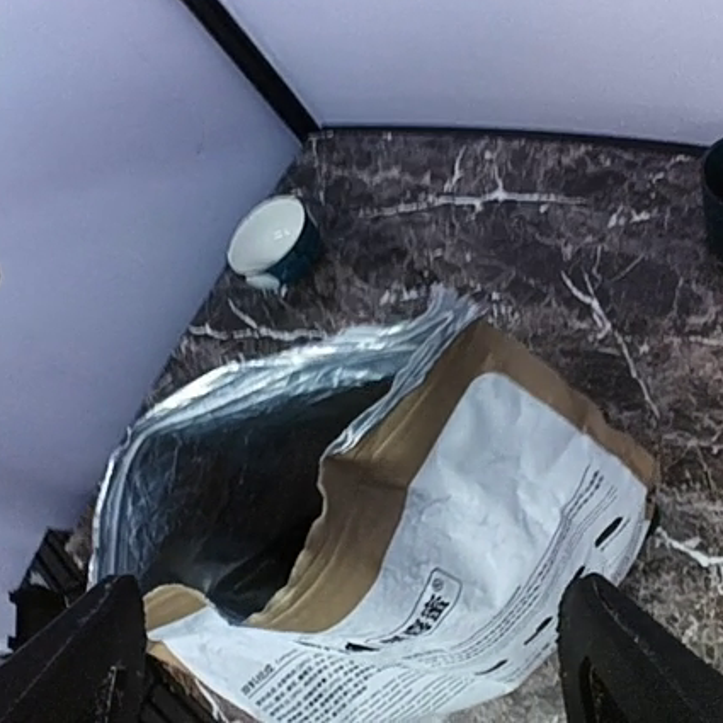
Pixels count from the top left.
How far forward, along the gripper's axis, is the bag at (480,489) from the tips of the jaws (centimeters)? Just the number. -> 9.3
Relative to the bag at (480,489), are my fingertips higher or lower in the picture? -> lower
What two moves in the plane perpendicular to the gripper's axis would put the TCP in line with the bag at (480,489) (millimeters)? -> 46 right; 56 down
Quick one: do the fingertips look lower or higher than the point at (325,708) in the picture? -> higher
